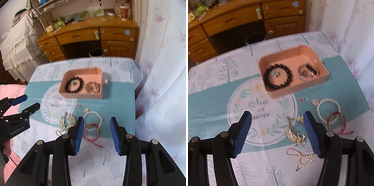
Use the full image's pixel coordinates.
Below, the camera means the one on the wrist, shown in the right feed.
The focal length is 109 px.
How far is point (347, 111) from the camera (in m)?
0.26
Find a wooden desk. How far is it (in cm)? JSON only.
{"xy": [245, 16], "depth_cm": 67.7}
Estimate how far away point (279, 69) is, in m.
0.35
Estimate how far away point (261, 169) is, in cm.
21.0
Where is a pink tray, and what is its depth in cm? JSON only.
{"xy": [323, 78], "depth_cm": 28.7}
